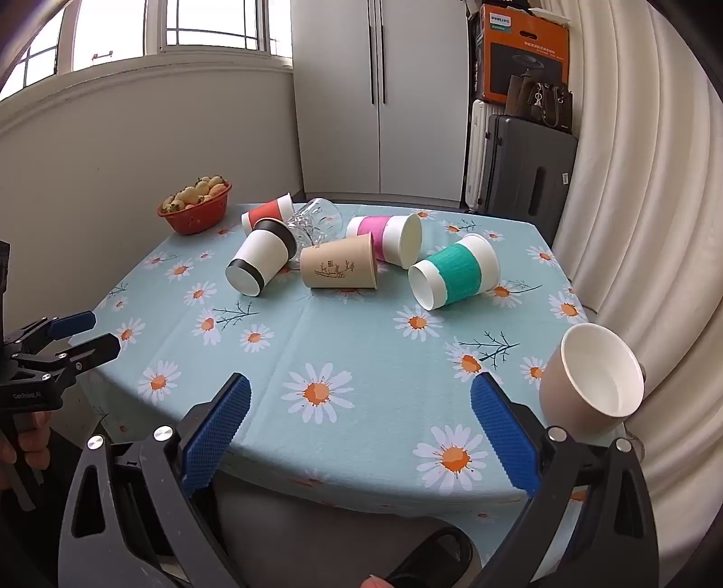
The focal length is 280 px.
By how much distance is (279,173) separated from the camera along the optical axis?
4.744 ft

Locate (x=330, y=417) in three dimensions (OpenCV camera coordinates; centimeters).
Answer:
(-2.3, 10.0, 22.4)

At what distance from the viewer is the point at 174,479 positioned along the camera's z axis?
0.04 meters

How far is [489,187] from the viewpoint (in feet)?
3.63

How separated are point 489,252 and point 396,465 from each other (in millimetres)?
241

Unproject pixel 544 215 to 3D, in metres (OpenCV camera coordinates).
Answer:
(0.823, -0.375, 0.981)

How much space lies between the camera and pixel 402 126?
1.34 metres

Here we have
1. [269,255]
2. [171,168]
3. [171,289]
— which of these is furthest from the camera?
[171,168]

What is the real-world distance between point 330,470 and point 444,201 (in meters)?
1.68

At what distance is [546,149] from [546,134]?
7.0 cm

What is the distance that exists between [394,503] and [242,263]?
307mm

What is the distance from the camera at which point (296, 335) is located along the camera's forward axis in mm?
299

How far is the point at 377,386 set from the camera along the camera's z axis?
0.25 m

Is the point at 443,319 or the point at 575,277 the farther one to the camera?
the point at 575,277

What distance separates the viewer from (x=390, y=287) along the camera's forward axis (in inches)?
13.90

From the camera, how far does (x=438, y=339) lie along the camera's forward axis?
284 millimetres

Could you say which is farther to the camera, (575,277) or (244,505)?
(575,277)

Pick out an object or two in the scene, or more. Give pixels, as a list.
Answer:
- beige cup [592,378]
